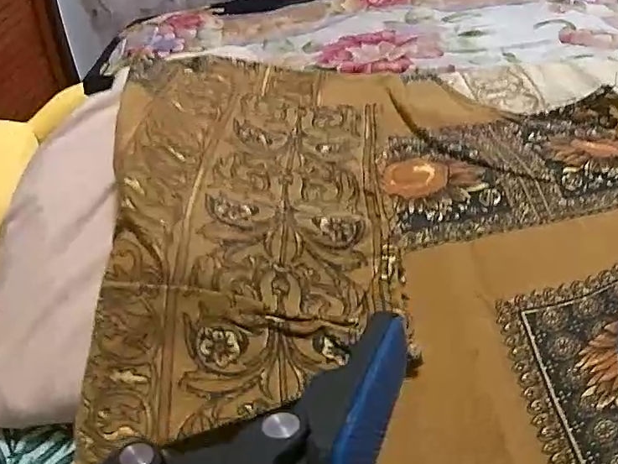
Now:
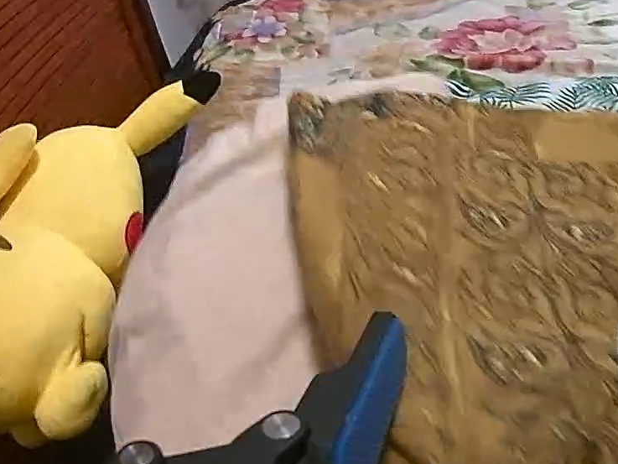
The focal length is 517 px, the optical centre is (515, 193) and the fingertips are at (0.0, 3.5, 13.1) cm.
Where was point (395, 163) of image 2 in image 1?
[195, 98]
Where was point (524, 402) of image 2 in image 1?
[230, 234]
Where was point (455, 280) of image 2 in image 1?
[213, 164]
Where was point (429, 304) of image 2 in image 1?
[188, 172]
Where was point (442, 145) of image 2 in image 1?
[236, 91]
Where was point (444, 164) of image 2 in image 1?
[232, 102]
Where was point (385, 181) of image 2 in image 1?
[183, 106]
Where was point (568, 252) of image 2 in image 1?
[311, 160]
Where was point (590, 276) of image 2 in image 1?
[322, 175]
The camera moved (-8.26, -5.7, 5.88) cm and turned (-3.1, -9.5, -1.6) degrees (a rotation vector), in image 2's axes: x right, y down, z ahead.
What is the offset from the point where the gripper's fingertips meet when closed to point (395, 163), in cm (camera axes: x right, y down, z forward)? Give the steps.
In image 1: (195, 98)
Lens distortion: too large to triangulate
Estimated depth: about 20.1 cm
Right of the camera = (x - centre x) * depth / focal length = (395 - 515) * 20.1 / 517 = -4.7 cm
Down from the camera = (y - centre y) * depth / focal length = (163 - 193) * 20.1 / 517 = -1.2 cm
From the fingertips = (right, down, depth) - fingertips = (-4.7, -1.2, 20.1) - (0.0, 3.5, 13.1) = (-4.7, -4.7, 7.0) cm
Between the fingers? no
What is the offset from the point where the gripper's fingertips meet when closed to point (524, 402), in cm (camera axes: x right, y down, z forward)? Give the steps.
In image 1: (230, 234)
Lens distortion: noticeable, but triangulation still works here
With the camera's turn undone = (230, 234) rotated by (3.1, 9.5, 1.6) degrees = (333, 198)
Shift in y = 198 - 402 = -204 px
Pixels from centre = 198 - 193 = 5 px
Depth = (focal length * move down - pixels from centre * move ahead) / shift = (517 * (-5.7) - 5 * 5.88) / (-204) = (-2946.9 - 29.4) / (-204) = -2976.3 / (-204) = 14.6 cm
Right of the camera: about 0.3 cm
Down from the camera: about 6.3 cm
From the fingertips = (right, down, depth) - fingertips = (0.3, 6.3, 14.6) - (0.0, 3.5, 13.1) = (0.3, 2.8, 1.5) cm
Between the fingers? no
